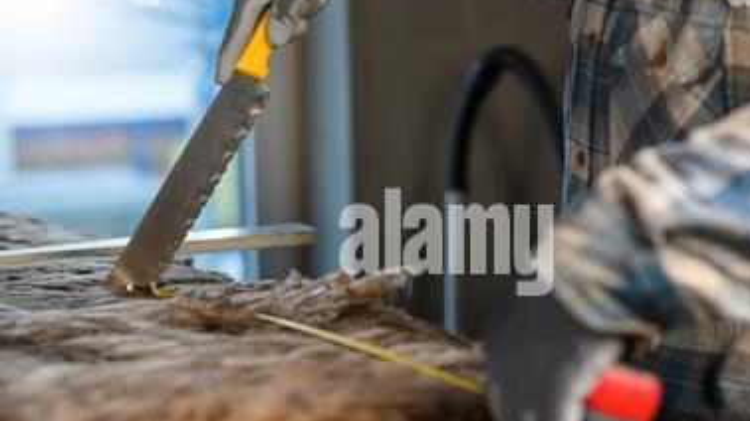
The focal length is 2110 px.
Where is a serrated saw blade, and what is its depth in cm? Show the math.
Position in the image: (189, 185)
Opposite edges: (125, 292), (252, 80)
Size in the image = sqrt((252 - 125)**2 + (292 - 80)**2) = 247 px
Physical size ~ 27.2 cm
Distance = focal length * physical size / size in the image = 2110 * 27.2 / 247 = 232.4 cm
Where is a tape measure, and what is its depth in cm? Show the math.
Position in the image: (602, 402)
Opposite edges: (256, 314), (657, 406)
Size in the image = sqrt((657 - 256)**2 + (406 - 314)**2) = 411 px
Physical size ~ 33.0 cm
Distance = focal length * physical size / size in the image = 2110 * 33.0 / 411 = 169.4 cm
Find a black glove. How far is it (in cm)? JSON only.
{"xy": [548, 382], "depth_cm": 169.4}
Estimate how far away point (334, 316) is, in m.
2.105
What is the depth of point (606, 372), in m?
1.695
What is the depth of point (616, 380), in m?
1.692
